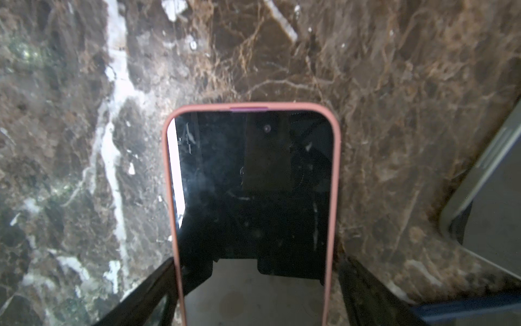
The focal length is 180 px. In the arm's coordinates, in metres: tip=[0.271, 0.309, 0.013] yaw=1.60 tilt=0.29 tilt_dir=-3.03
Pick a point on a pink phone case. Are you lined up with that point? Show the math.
Pink phone case: pixel (259, 106)
Where the gripper would land: (258, 264)
Gap right in the image: about 0.000 m
Gap up in the image: about 0.074 m
Image right, in the arm's axes = (cos(yaw), sin(yaw)) = (cos(1.60), sin(1.60)) = (-0.029, 1.000)
Image up, in the arm's axes = (-sin(yaw), cos(yaw)) = (-1.000, -0.029)
Move = gap right * image right + gap up * image up = 0.000 * (-0.029, 1.000) + 0.074 * (-1.000, -0.029) = (-0.074, -0.002) m
New position = tip + move = (0.271, 0.309) + (-0.074, -0.002) = (0.197, 0.307) m
Distance to move = sqrt((-0.074)^2 + (-0.002)^2) = 0.074 m
Lined up (within 0.02 m)? 0.074 >= 0.02, so no
